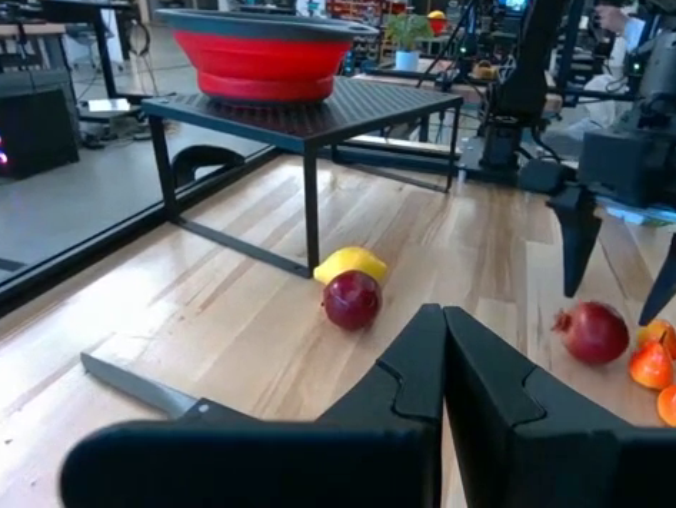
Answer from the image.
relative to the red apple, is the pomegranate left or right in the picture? right
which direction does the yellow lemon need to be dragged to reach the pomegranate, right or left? right
